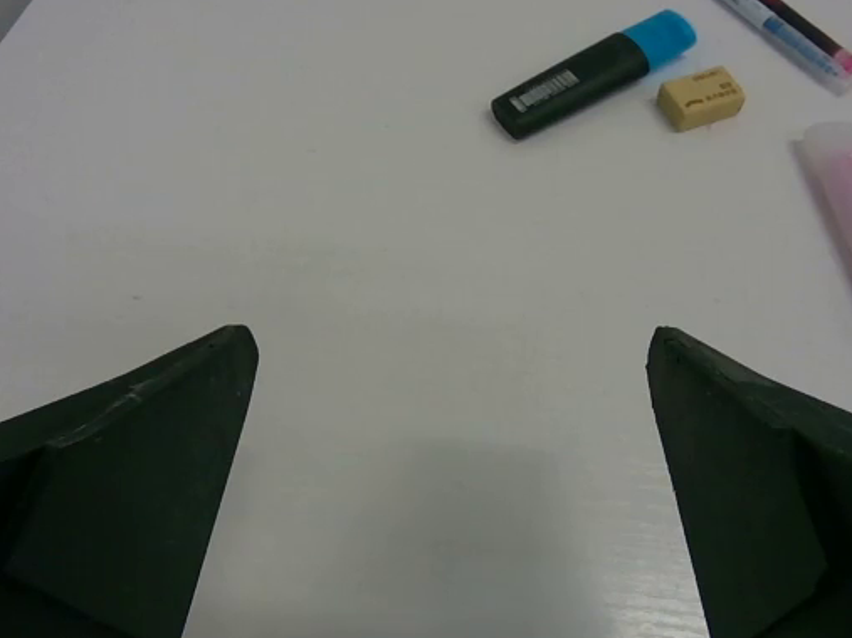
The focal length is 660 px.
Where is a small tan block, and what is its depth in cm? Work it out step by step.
Position in the image: (698, 99)
Opposite edges: (661, 110), (740, 87)
Apparent size = sqrt((740 - 661)^2 + (110 - 87)^2) = 82 px
Physical size: about 3.6 cm
Distance = focal length * physical size / apparent size = 660 * 3.6 / 82 = 29.0 cm
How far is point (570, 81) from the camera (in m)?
0.294
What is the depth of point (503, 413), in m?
0.225
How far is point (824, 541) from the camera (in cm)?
7.7
